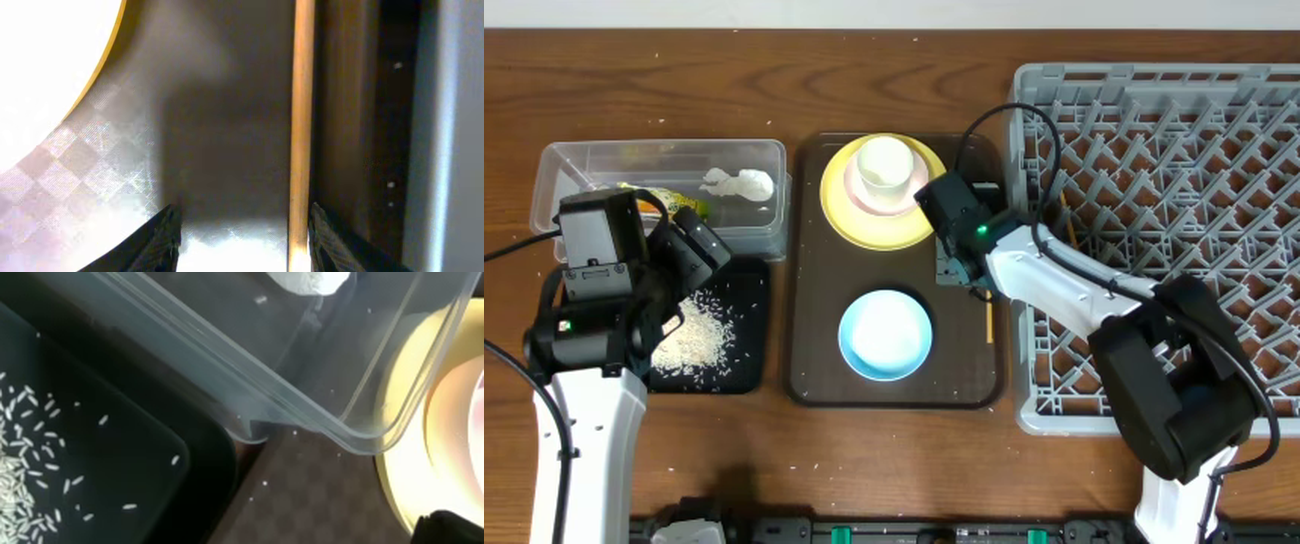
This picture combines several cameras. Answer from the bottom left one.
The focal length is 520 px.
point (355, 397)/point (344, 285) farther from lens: point (344, 285)
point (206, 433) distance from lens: 10.9 in
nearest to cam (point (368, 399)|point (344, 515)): point (368, 399)
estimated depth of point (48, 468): 10.0 in
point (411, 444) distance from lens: 13.7 in
